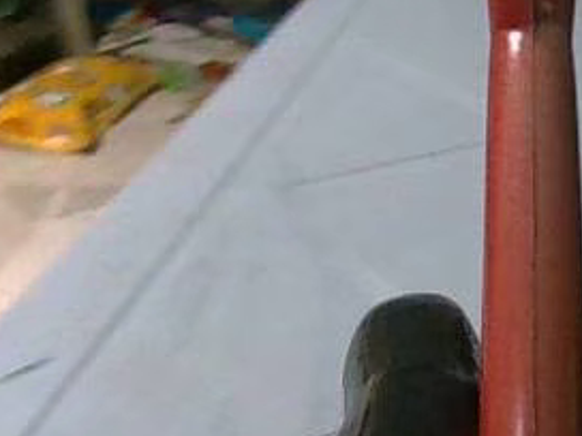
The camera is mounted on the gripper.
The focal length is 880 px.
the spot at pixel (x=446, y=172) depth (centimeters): 30.9
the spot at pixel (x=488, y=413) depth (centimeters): 6.5
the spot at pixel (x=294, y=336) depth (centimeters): 23.0
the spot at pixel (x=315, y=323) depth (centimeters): 23.4
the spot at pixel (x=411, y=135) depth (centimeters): 33.5
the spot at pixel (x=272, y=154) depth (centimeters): 32.4
